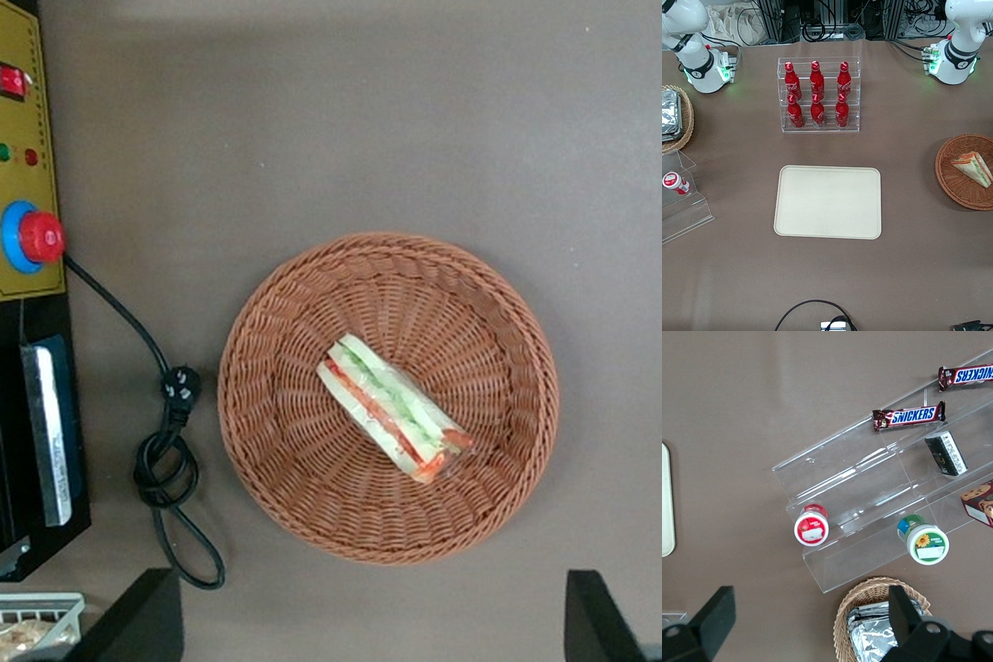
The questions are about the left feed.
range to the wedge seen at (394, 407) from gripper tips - 13.8 inches
